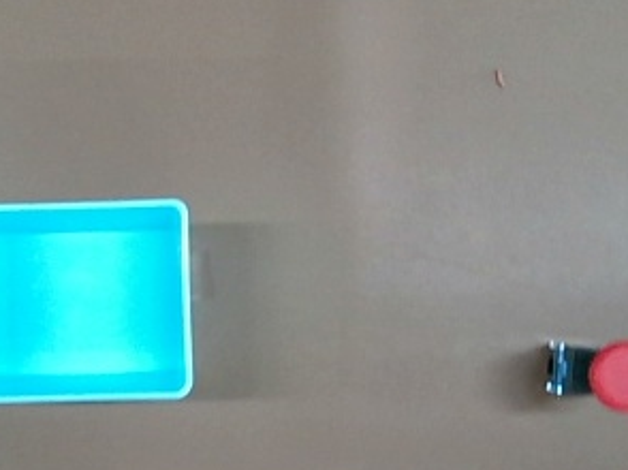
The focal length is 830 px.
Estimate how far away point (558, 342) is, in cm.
52.0
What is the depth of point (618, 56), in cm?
52.2
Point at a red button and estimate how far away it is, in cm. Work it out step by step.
Location: (624, 368)
Edge pixels: (625, 340), (625, 411)
Apparent span = 411 - 340 = 71 px
Actual span ≈ 3.8 cm
Depth = focal length × actual span / apparent span = 830 × 3.8 / 71 = 44.4 cm
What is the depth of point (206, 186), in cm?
52.0
